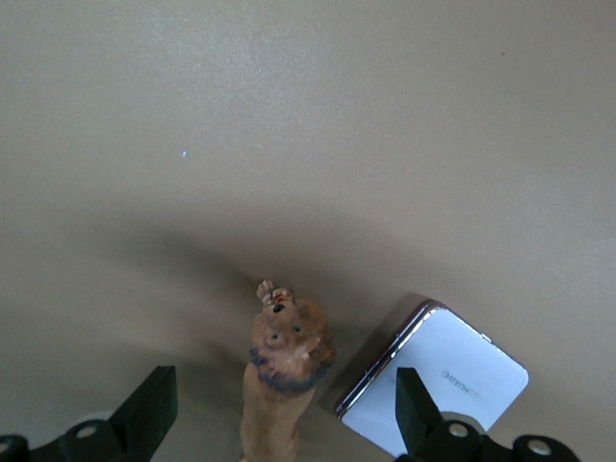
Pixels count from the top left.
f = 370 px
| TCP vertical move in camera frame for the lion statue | Up |
